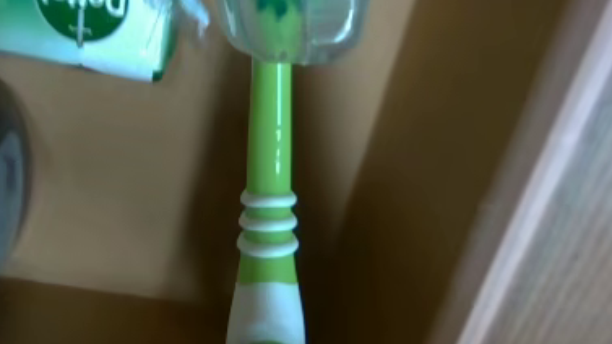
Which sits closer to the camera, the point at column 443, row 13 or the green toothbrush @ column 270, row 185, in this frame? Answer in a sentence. Of the point at column 443, row 13 and the green toothbrush @ column 270, row 185, nearest the camera position is the green toothbrush @ column 270, row 185.
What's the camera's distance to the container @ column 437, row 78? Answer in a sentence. The container @ column 437, row 78 is at a depth of 188 millimeters.
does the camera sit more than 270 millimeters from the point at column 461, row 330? no
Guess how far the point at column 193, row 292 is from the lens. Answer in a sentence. The distance between the camera and the point at column 193, row 292 comes out to 232 millimeters.
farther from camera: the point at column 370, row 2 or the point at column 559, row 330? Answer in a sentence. Comparing the point at column 559, row 330 and the point at column 370, row 2, the more distant object is the point at column 559, row 330.
